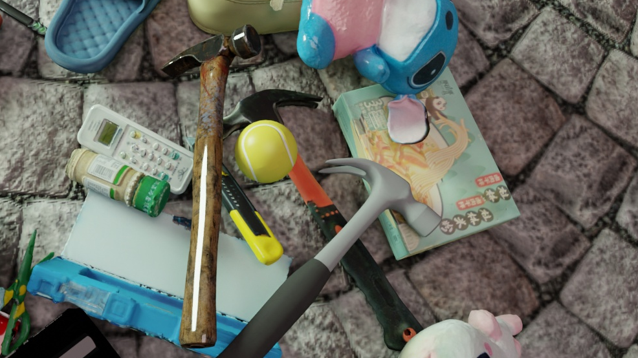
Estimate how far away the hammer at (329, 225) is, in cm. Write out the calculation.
Edge pixels: (243, 98), (422, 329)
Real size across the line of sight ≈ 32.5 cm
Size in the image = sqrt((422 - 243)^2 + (329 - 98)^2) = 292 px
Focal length ≈ 590 px
Depth = focal length * real size / size in the image = 590 * 32.5 / 292 = 65.7 cm
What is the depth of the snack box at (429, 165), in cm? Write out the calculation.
Edge pixels: (372, 85), (440, 246)
Real size across the line of sight ≈ 19.8 cm
Size in the image = sqrt((440 - 372)^2 + (246 - 85)^2) = 175 px
Depth = focal length * real size / size in the image = 590 * 19.8 / 175 = 66.8 cm
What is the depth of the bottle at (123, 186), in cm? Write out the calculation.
Edge pixels: (67, 161), (167, 201)
Real size across the line of sight ≈ 11.4 cm
Size in the image = sqrt((167 - 67)^2 + (201 - 161)^2) = 108 px
Depth = focal length * real size / size in the image = 590 * 11.4 / 108 = 62.3 cm
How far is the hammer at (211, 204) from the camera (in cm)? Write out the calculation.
Edge pixels: (239, 27), (188, 347)
Real size across the line of sight ≈ 32.2 cm
Size in the image = sqrt((239 - 188)^2 + (347 - 27)^2) = 324 px
Depth = focal length * real size / size in the image = 590 * 32.2 / 324 = 58.6 cm
